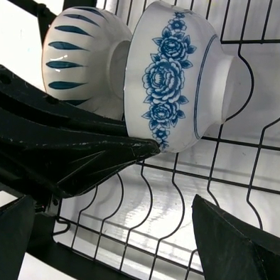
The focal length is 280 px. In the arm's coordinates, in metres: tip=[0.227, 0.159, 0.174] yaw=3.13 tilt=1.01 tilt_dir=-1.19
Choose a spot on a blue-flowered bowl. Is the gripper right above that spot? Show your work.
Blue-flowered bowl: at (172, 71)
Spot straight below the gripper: (197, 190)
Gap right in the picture ≈ 0.018 m (measured parallel to the ground, though from here the point appears left of the landing spot)
Gap up in the picture ≈ 0.081 m
Picture right, in the arm's axes = (cos(yaw), sin(yaw)) = (cos(3.13), sin(3.13)) = (-1.000, 0.012)
Picture up, in the arm's axes = (-sin(yaw), cos(yaw)) = (-0.012, -1.000)
Move = gap right * picture right + gap up * picture up = 0.018 * (-1.000, 0.012) + 0.081 * (-0.012, -1.000) = (-0.019, -0.081) m
New position = tip + move = (0.227, 0.159) + (-0.019, -0.081) = (0.208, 0.078) m
Distance to move = sqrt((-0.019)^2 + (-0.081)^2) = 0.083 m
Lined up (within 0.02 m)? 0.083 >= 0.02, so no
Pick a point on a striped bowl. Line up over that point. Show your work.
Striped bowl: at (82, 57)
Spot straight below the gripper: (197, 190)
Gap right in the picture ≈ -0.066 m
Gap up in the picture ≈ 0.112 m
Picture right, in the arm's axes = (cos(yaw), sin(yaw)) = (cos(3.13), sin(3.13)) = (-1.000, 0.012)
Picture up, in the arm's axes = (-sin(yaw), cos(yaw)) = (-0.012, -1.000)
Move = gap right * picture right + gap up * picture up = -0.066 * (-1.000, 0.012) + 0.112 * (-0.012, -1.000) = (0.065, -0.113) m
New position = tip + move = (0.227, 0.159) + (0.065, -0.113) = (0.292, 0.046) m
Distance to move = sqrt(0.065^2 + (-0.113)^2) = 0.130 m
Lined up before moving (within 0.02 m)? 0.130 >= 0.02, so no
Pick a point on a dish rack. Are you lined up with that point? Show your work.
Dish rack: at (276, 152)
Spot straight below the gripper: (197, 190)
Gap right in the picture ≈ 0.070 m
Gap up in the picture ≈ 0.035 m
Picture right, in the arm's axes = (cos(yaw), sin(yaw)) = (cos(3.13), sin(3.13)) = (-1.000, 0.012)
Picture up, in the arm's axes = (-sin(yaw), cos(yaw)) = (-0.012, -1.000)
Move = gap right * picture right + gap up * picture up = 0.070 * (-1.000, 0.012) + 0.035 * (-0.012, -1.000) = (-0.070, -0.034) m
New position = tip + move = (0.227, 0.159) + (-0.070, -0.034) = (0.157, 0.125) m
Distance to move = sqrt((-0.070)^2 + (-0.034)^2) = 0.078 m
Lined up (within 0.02 m)? 0.078 >= 0.02, so no
